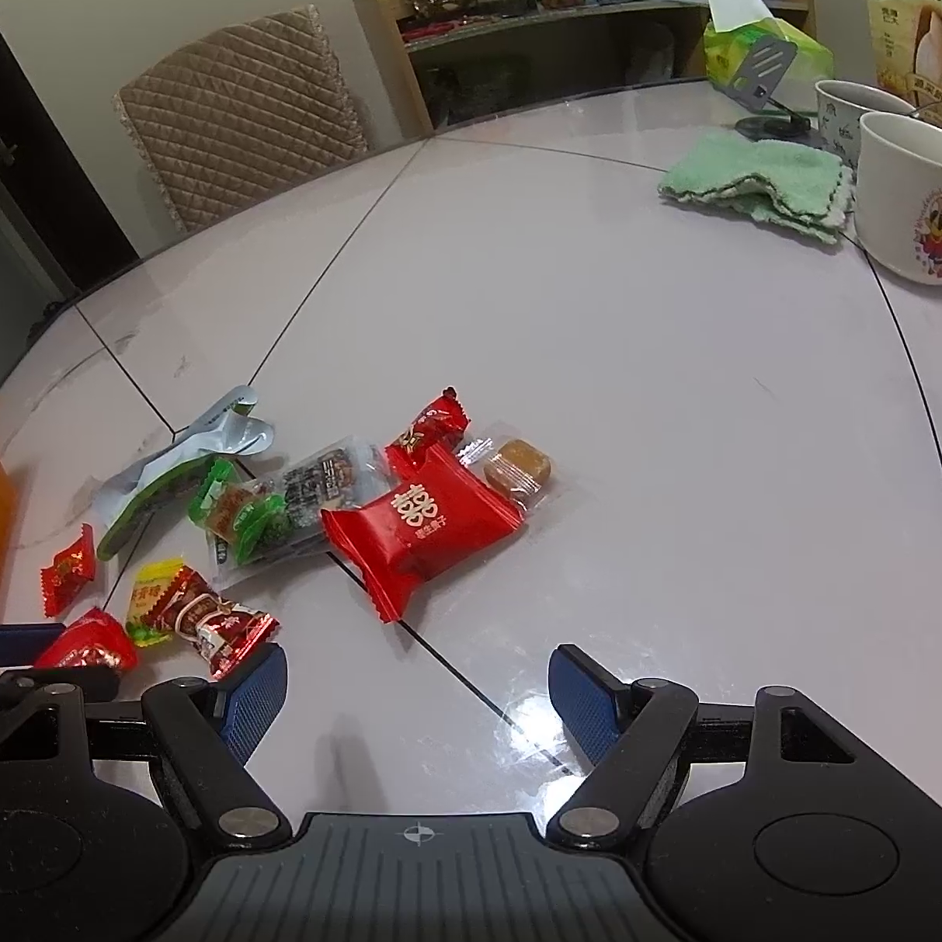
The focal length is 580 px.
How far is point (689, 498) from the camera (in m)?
0.207
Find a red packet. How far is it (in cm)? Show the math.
Pixel: (443, 516)
Edge pixels: (358, 566), (484, 484)
Size in the image = sqrt((484 - 358)**2 + (566 - 484)**2) = 150 px
Physical size ~ 5.6 cm
Depth = focal length * physical size / size in the image = 580 * 5.6 / 150 = 21.7 cm
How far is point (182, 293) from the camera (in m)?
0.453
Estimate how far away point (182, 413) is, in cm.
34.0
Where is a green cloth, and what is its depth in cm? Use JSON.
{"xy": [792, 186], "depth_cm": 26.3}
